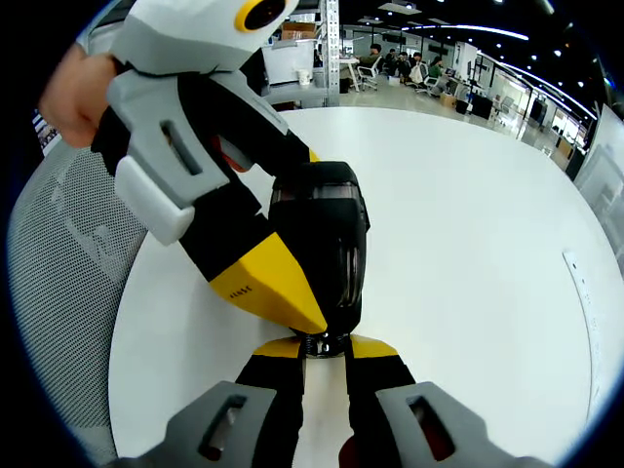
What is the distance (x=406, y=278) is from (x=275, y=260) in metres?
0.12

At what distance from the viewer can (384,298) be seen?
140mm

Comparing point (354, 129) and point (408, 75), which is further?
point (408, 75)

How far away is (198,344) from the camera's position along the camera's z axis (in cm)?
12.1

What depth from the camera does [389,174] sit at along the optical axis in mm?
231

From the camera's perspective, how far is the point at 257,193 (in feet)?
0.73

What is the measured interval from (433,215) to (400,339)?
5.06 inches

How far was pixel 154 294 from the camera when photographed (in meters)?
0.14

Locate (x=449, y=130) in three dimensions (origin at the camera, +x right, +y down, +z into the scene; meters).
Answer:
(0.284, -0.239, 0.340)

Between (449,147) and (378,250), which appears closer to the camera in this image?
(378,250)

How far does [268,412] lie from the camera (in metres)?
0.04

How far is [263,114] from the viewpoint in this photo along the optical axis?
0.349ft

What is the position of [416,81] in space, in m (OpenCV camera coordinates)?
(2.283, -3.718, 3.407)

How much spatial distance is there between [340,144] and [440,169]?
0.487ft

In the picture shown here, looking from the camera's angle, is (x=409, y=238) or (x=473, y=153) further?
(x=473, y=153)

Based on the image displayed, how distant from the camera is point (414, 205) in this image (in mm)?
198

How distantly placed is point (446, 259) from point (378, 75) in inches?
235.47

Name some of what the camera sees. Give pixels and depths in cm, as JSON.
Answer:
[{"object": "tape measure", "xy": [327, 235], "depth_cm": 8.3}]
